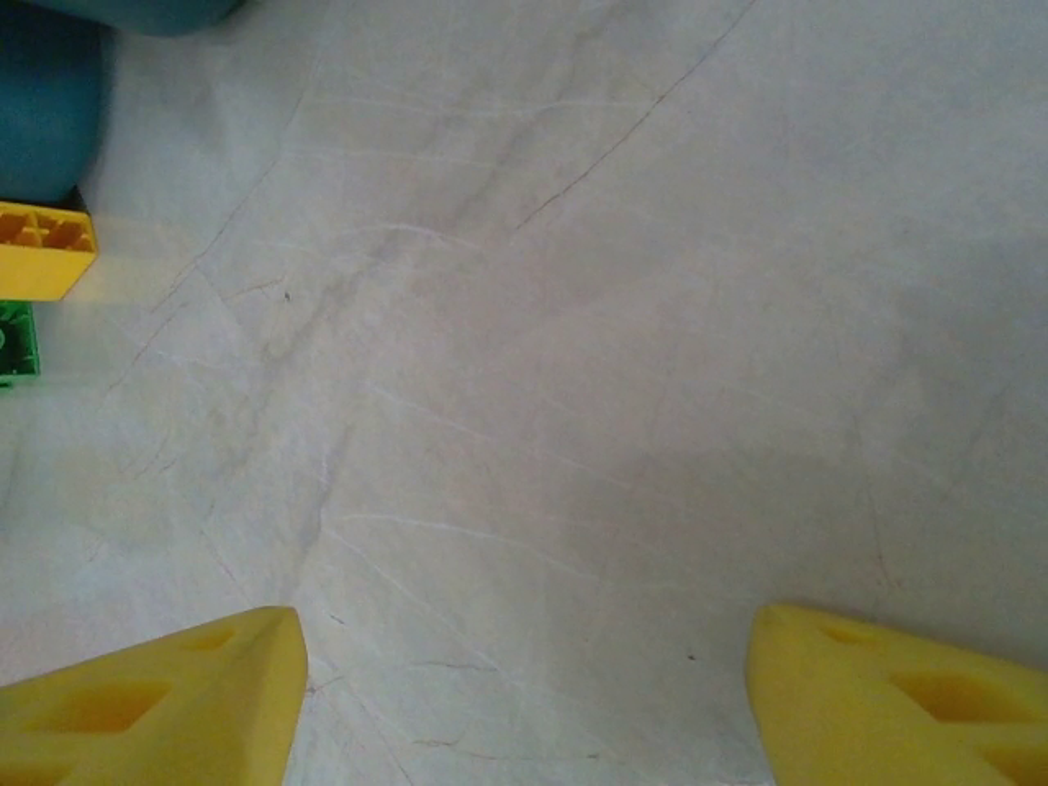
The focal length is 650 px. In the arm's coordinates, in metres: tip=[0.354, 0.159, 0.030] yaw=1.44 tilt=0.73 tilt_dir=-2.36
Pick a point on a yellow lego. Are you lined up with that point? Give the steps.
Yellow lego: at (41, 249)
Going straight down, the gripper lands at: (592, 598)
Gap right in the picture ~ -0.182 m
Gap up in the picture ~ 0.078 m
Picture right, in the arm's axes = (cos(yaw), sin(yaw)) = (cos(1.44), sin(1.44)) = (0.130, 0.991)
Picture up, in the arm's axes = (-sin(yaw), cos(yaw)) = (-0.991, 0.130)
Move = gap right * picture right + gap up * picture up = -0.182 * (0.130, 0.991) + 0.078 * (-0.991, 0.130) = (-0.101, -0.170) m
Goal = tip + move = (0.354, 0.159) + (-0.101, -0.170) = (0.253, -0.011) m
Distance to move = sqrt((-0.101)**2 + (-0.170)**2) = 0.198 m
Lined up (within 0.02 m)? 0.198 >= 0.02, so no
